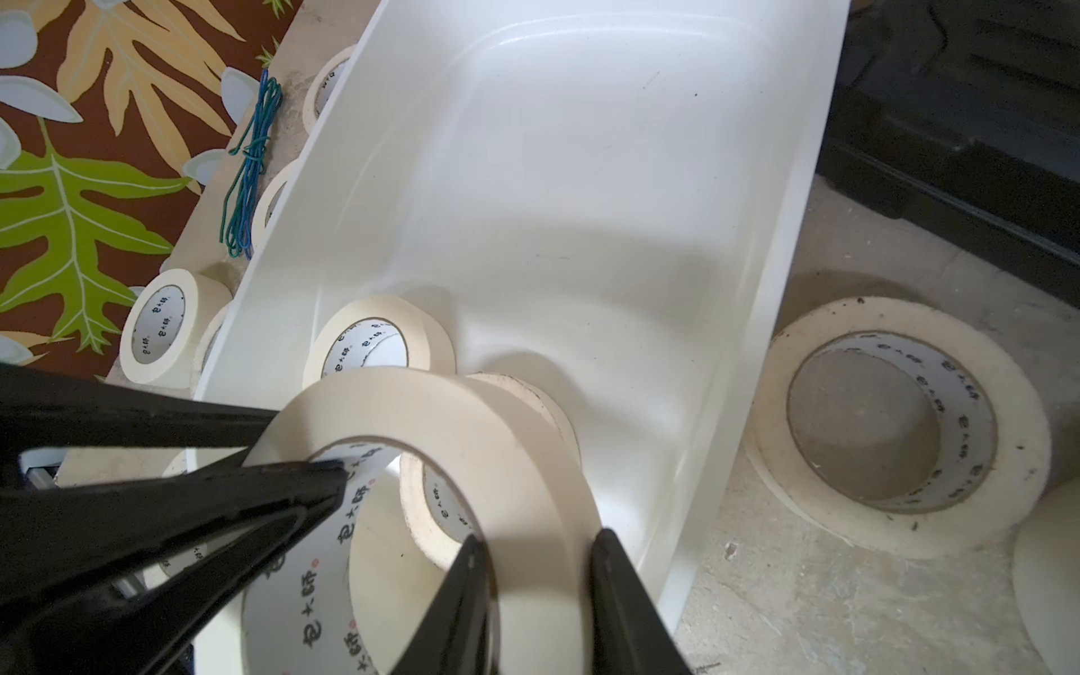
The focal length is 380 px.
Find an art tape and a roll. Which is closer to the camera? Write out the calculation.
Art tape: pixel (436, 516), depth ≈ 24.0 cm
Roll: pixel (976, 495), depth ≈ 16.6 cm
Depths: 16.6 < 24.0
Answer: roll
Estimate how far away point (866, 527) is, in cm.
17.5
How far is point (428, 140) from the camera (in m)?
0.37
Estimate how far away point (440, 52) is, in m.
0.36
